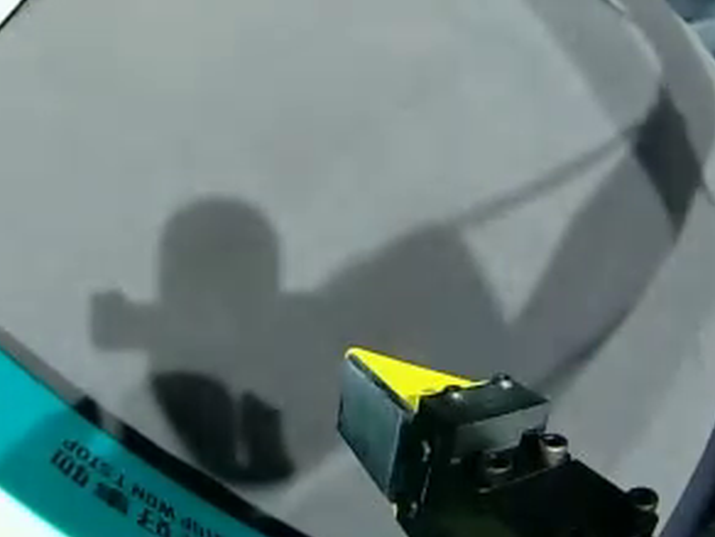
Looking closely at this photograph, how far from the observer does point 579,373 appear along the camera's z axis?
0.386 m

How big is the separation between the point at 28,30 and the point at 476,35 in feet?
1.091

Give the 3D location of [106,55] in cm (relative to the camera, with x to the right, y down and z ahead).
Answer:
(-15.7, -13.7, 28.3)

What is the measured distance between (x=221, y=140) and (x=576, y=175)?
0.280 metres

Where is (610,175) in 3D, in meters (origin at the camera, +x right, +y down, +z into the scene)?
(0.225, -0.065, 0.406)

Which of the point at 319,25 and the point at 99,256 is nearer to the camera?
the point at 99,256

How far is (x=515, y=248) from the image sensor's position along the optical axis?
1.209 ft

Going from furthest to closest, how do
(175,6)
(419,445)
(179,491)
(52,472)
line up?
(175,6)
(179,491)
(52,472)
(419,445)

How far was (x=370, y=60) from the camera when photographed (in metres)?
0.340

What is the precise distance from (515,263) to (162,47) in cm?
28.7

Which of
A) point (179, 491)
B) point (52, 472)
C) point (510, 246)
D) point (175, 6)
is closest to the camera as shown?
point (52, 472)

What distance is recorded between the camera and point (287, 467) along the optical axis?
0.312m

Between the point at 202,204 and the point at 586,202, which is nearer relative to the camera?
the point at 202,204

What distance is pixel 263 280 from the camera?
0.310m

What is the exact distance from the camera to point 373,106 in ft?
1.110

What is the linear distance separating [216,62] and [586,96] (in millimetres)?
311

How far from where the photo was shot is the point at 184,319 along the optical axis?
11.60 inches

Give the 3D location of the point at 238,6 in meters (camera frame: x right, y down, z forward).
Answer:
(-0.073, -0.177, 0.313)

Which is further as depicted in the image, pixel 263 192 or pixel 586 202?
pixel 586 202

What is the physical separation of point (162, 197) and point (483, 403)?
0.838 ft

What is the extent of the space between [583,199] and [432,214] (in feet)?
0.478

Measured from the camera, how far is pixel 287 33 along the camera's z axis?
32.3cm

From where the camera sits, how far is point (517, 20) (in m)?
0.386
